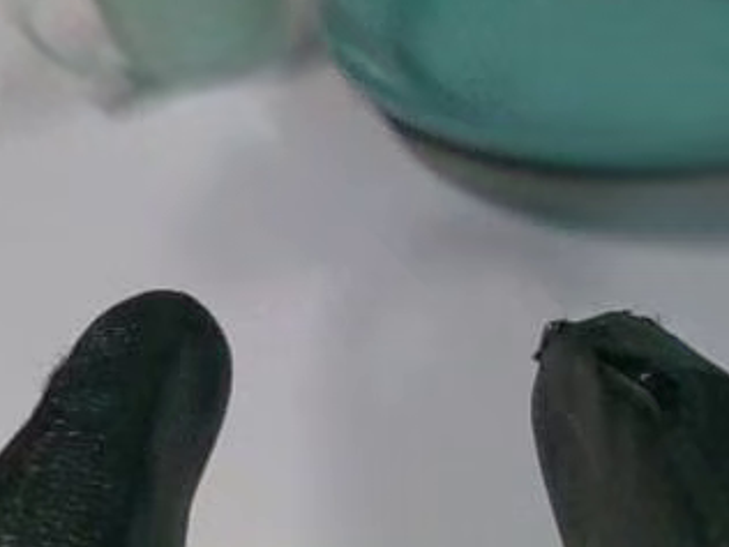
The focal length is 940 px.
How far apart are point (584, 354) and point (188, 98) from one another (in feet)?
0.995

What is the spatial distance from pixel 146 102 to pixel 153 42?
25 millimetres

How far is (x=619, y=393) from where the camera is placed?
8.0cm

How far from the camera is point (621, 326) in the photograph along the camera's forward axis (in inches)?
3.45

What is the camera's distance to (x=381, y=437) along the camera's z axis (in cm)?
24.0

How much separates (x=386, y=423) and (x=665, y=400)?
0.560 feet

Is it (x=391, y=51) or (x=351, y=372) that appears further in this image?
(x=391, y=51)

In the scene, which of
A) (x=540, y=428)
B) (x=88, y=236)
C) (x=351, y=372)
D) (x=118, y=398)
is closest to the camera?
(x=118, y=398)

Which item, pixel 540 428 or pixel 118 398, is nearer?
pixel 118 398

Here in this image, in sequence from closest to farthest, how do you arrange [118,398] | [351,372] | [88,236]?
[118,398], [351,372], [88,236]

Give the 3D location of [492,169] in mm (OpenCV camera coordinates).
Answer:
(40, -33, 302)

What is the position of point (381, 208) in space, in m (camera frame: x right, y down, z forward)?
(0.005, -0.020, 0.301)

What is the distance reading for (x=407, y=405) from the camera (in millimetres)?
246

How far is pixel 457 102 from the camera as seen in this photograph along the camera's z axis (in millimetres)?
321

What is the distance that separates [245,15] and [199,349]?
318 mm

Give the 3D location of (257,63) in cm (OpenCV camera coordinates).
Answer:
(-4.3, -8.4, 37.5)

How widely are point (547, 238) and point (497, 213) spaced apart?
0.019m

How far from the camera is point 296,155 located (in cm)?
32.9

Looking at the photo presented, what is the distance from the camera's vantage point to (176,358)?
0.081 meters

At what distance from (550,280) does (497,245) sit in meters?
0.021

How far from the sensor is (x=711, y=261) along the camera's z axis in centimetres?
26.2

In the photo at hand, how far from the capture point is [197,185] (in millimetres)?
329

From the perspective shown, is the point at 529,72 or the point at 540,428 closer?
the point at 540,428
